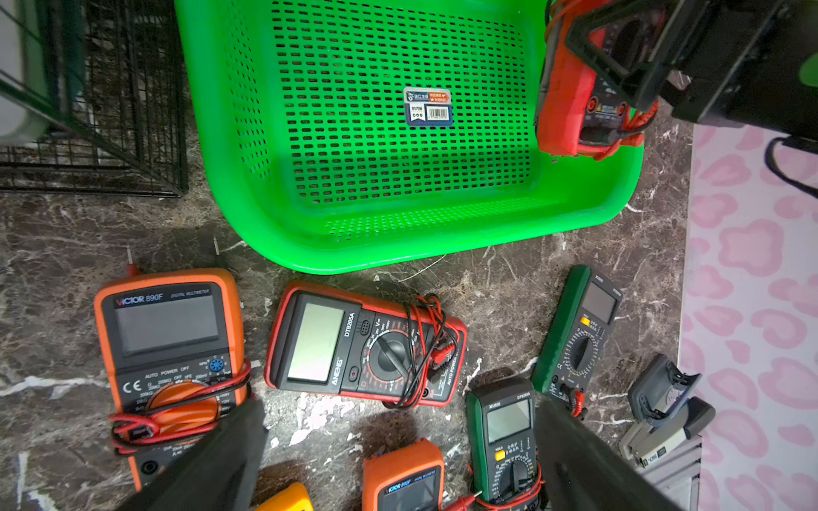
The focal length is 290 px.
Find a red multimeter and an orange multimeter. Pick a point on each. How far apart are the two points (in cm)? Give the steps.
Red multimeter: pixel (345, 348), depth ≈ 25.3 cm
Orange multimeter: pixel (404, 474), depth ≈ 26.6 cm
Gap in the image plane ≈ 12.6 cm
Depth gap = 26.6 − 25.3 = 1.3 cm
Distance = √(gap in the image plane² + depth gap²) = √(12.6² + 1.3²) = 12.7 cm
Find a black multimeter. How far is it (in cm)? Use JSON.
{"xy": [498, 403], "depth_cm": 32.9}
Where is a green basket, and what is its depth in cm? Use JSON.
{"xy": [345, 190], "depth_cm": 26.4}
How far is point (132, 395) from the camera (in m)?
0.19
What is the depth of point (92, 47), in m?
0.20
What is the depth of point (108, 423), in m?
0.22
